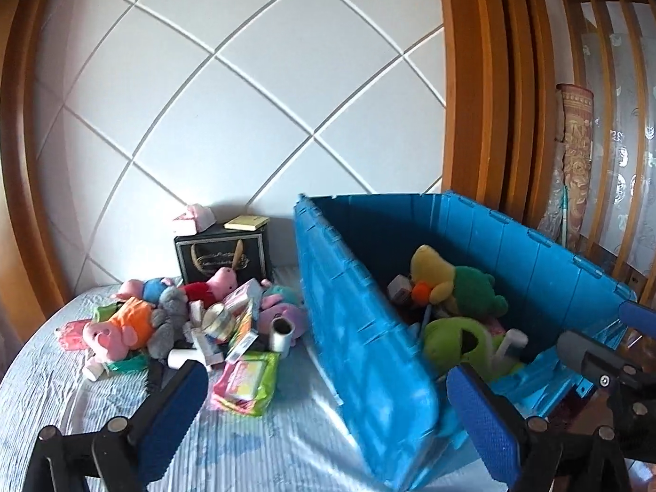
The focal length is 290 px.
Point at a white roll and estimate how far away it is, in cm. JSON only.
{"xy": [282, 329], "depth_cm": 56.1}
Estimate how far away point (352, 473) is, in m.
0.37
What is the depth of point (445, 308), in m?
0.49
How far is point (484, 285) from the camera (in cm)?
46.4
